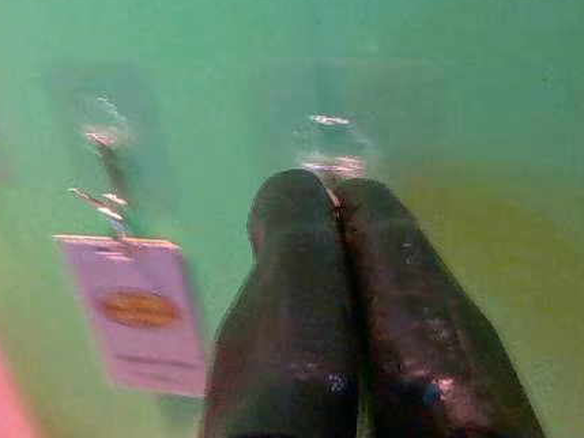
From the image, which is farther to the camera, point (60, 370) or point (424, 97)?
point (60, 370)

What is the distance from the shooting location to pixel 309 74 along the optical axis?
0.139m

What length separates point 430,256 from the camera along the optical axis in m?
0.074

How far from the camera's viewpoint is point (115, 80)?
0.176 metres

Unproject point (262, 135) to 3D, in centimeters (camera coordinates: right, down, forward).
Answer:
(-0.9, -2.4, 15.7)

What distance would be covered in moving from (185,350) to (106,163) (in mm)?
85

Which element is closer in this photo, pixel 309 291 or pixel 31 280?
pixel 309 291

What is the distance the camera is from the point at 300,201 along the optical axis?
0.279 feet

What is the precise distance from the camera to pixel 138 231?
0.212 metres

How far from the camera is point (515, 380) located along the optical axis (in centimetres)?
6.4

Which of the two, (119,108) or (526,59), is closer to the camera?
(526,59)

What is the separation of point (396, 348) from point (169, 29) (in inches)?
4.89

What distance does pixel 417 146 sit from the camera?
135 mm

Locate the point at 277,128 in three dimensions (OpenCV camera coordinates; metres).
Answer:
(-0.004, -0.026, 0.153)

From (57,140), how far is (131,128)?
1.72 inches

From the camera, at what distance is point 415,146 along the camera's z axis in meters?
0.135
